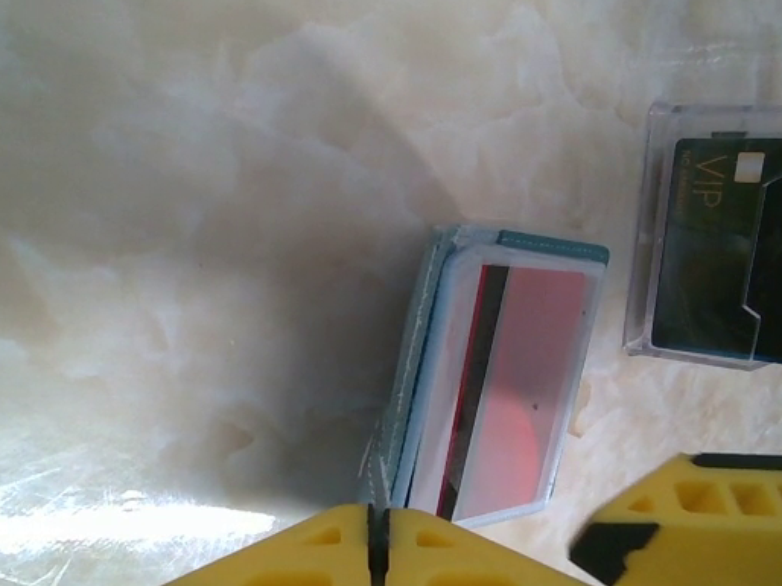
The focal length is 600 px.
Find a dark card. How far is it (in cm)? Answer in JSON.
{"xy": [752, 200], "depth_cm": 22.7}
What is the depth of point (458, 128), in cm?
17.3
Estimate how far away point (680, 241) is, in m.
0.245
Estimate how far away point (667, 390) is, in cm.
30.6
